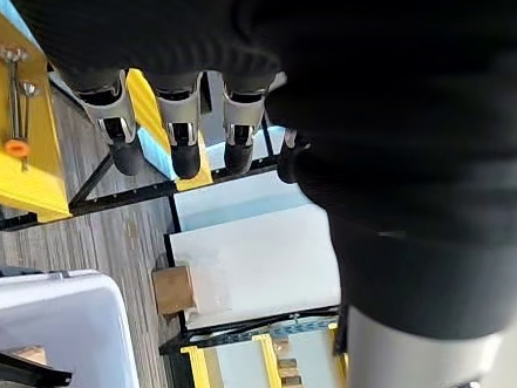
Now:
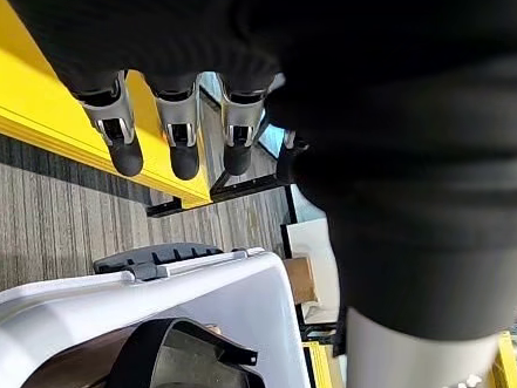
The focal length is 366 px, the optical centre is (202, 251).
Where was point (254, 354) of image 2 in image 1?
[69, 375]
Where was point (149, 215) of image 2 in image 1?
[0, 228]
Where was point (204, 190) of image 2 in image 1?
[62, 203]
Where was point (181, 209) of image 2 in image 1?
[39, 222]
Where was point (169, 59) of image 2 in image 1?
on the gripper
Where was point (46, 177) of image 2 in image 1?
out of view
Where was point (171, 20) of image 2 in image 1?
on the gripper
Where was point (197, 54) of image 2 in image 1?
on the gripper
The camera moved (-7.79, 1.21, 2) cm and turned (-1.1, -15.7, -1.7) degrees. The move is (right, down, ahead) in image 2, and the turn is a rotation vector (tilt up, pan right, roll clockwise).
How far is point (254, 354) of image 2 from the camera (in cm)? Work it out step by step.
Same point in image 1: (69, 375)
Lens distortion: small
Corrected for the turn = (69, 375) rotated by (1.1, 15.7, 1.7) degrees = (172, 358)
Parallax in x = 172 − 254 = -82 px
Pixels from centre = 172 − 202 = -30 px
Depth = (focal length × move right − pixels from centre × move ahead) / parallax = (366 × (-7.79) − (-30) × 2) / (-82) = (-2851.14 − (-60)) / (-82) = -2791.14 / (-82) = 34.0 cm
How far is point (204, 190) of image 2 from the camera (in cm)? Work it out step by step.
Same point in image 1: (62, 203)
Lens distortion: small
Corrected for the turn = (62, 203) rotated by (1.1, 15.7, 1.7) degrees = (170, 197)
Parallax in x = 170 − 204 = -34 px
Pixels from centre = 170 − 202 = -32 px
Depth = (focal length × move right − pixels from centre × move ahead) / parallax = (366 × (-7.79) − (-32) × 2) / (-34) = (-2851.14 − (-64)) / (-34) = -2787.14 / (-34) = 82.0 cm
